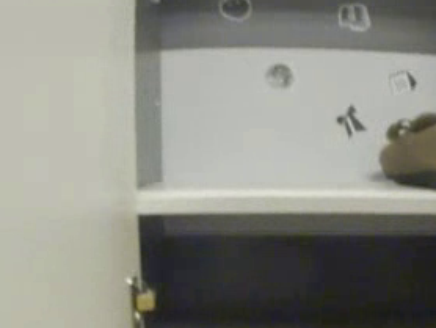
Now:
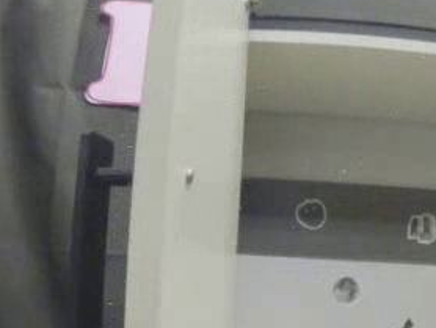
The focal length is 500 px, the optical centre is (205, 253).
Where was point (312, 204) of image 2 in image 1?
out of view
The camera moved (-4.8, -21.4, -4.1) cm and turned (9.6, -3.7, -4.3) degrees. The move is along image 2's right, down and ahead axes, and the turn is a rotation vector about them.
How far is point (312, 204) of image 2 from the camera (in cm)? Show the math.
Same point in image 1: out of view, so can't triangulate
Depth by eye ≈ 73.1 cm
